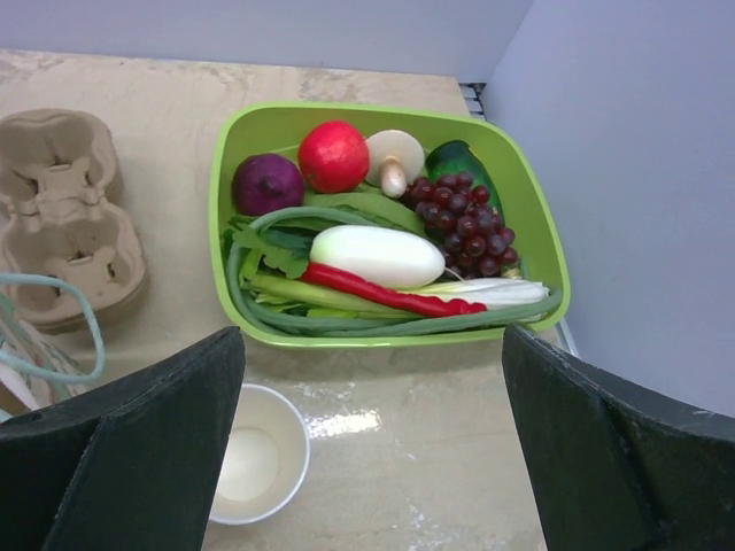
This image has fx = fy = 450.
The straight-line distance between the surface at (252, 463) and the surface at (419, 308) is 0.200 meters.
The z-distance from the camera to the surface at (549, 107) is 0.606 meters.
Along the camera's viewing axis, the surface at (20, 96) is 0.502 meters out.
The camera sees the surface at (263, 172) at a depth of 0.454 meters.
Between the surface at (80, 226) and the surface at (572, 21), the one closer to the camera is the surface at (80, 226).
